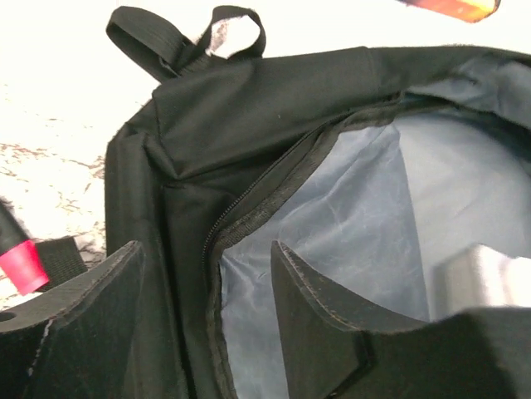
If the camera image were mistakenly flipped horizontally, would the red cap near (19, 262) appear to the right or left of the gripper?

Right

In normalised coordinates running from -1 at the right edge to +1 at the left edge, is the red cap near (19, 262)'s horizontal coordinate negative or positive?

Positive

